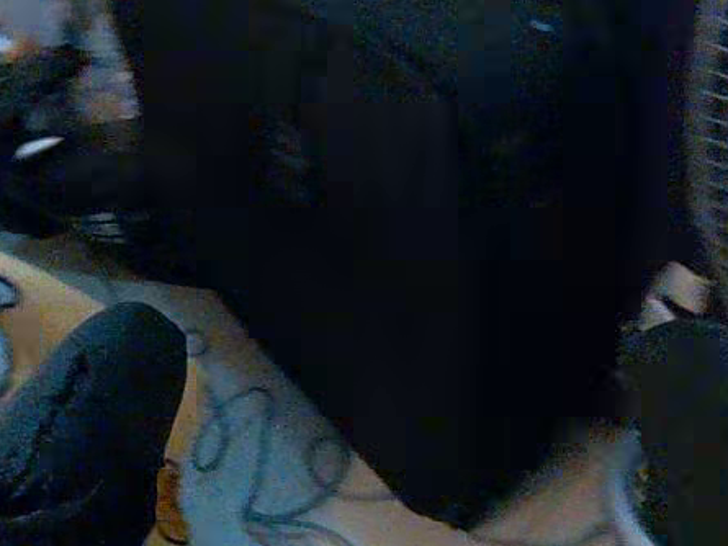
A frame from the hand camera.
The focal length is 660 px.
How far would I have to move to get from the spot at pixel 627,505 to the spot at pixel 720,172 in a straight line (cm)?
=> I get 22.1 centimeters.
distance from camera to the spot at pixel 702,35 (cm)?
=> That's 32.0 centimeters.
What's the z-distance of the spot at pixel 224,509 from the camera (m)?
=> Somewhere near 0.897 meters.
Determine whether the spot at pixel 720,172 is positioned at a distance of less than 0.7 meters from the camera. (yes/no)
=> Yes.
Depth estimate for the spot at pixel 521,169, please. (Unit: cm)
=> That's 53.5 centimeters.
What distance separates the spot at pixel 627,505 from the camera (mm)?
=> It's about 429 millimeters away.
